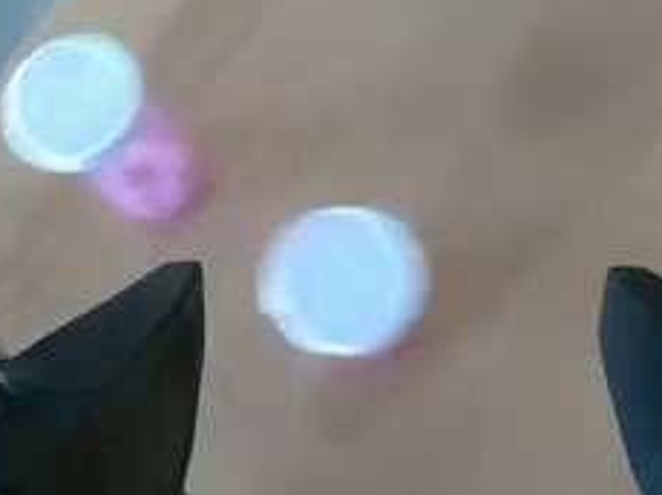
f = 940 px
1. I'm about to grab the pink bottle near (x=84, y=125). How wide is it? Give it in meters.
Approx. 0.023 meters.
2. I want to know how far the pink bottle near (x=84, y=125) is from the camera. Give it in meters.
Approx. 0.179 meters.
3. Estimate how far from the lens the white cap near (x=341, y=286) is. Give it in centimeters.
Approx. 16.5 centimeters.
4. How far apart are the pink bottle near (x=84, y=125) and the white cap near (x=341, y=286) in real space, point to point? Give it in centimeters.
Approx. 5.8 centimeters.
